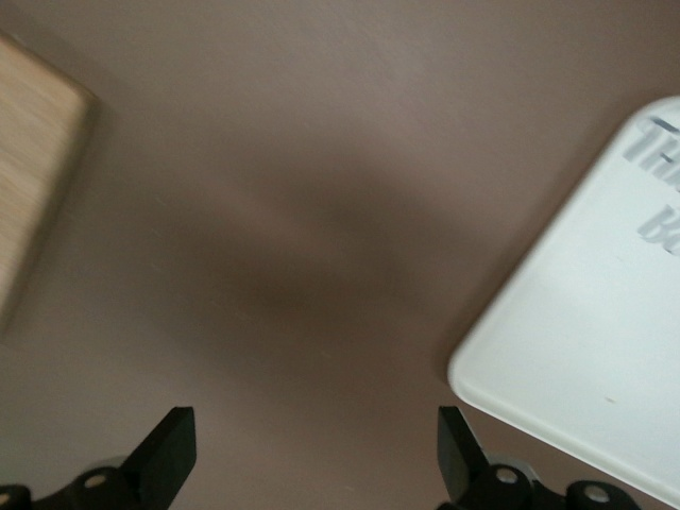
Input: Determine whether pixel [233, 402] is positioned farther from the camera than pixel [551, 129].
Output: yes
Input: How far from the camera would you say pixel [445, 215] is?
Output: 30.3 cm
Input: Compute the norm of the vector from the board at [33, 159] to pixel [561, 111].
Output: 37.1 cm
